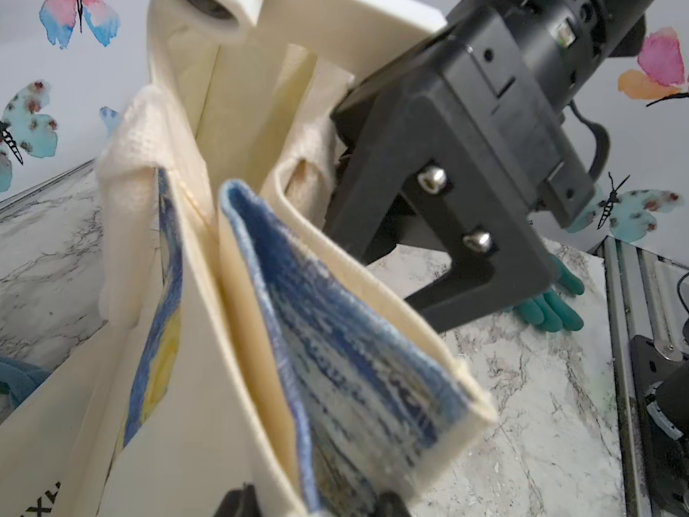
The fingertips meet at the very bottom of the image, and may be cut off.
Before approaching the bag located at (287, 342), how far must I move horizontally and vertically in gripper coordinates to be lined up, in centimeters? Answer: left by 0.5; up by 3.4
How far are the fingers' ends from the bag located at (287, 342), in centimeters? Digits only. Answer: 3.6
